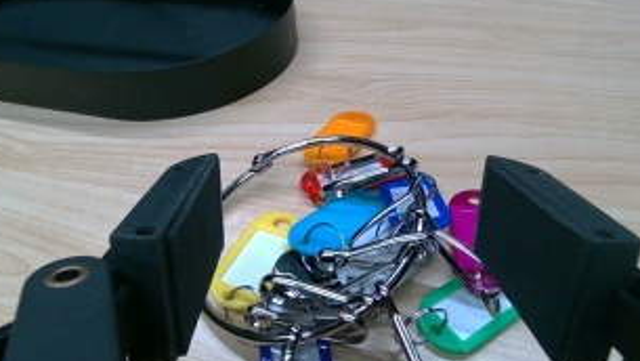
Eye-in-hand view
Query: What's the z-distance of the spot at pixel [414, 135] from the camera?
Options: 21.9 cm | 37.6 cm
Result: 21.9 cm
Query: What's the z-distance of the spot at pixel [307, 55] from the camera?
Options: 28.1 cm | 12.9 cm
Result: 28.1 cm
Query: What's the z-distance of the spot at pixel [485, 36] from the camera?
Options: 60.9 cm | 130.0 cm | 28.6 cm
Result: 28.6 cm
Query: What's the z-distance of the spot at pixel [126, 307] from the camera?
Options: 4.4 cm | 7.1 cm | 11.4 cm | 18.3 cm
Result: 7.1 cm
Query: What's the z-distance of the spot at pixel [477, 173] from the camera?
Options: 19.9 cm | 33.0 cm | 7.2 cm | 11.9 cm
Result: 19.9 cm
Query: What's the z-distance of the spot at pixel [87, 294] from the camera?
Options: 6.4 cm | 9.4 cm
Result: 6.4 cm
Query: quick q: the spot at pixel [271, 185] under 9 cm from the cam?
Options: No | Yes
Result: No
